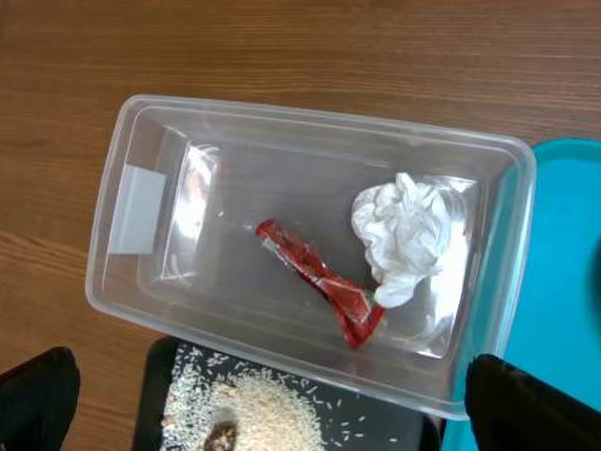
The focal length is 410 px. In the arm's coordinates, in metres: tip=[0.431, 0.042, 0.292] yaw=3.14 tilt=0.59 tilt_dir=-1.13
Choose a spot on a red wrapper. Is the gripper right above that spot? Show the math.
Red wrapper: at (357, 312)
Going straight down, the gripper lands at: (357, 287)
Error right in the image ≈ 0.000 m
Error up in the image ≈ -0.021 m
Image right, in the arm's axes = (cos(yaw), sin(yaw)) = (cos(3.14), sin(3.14)) = (-1.000, 0.002)
Image up, in the arm's axes = (-sin(yaw), cos(yaw)) = (-0.002, -1.000)
Move = error right × image right + error up × image up = 0.000 × (-1.000, 0.002) + (-0.021) × (-0.002, -1.000) = (0.000, 0.021) m
Goal = tip + move = (0.431, 0.042) + (0.000, 0.021) = (0.431, 0.063) m
Distance to move = √(0.000² + 0.021²) = 0.021 m
Lined up (within 0.02 m)? 0.021 ≥ 0.02, so no
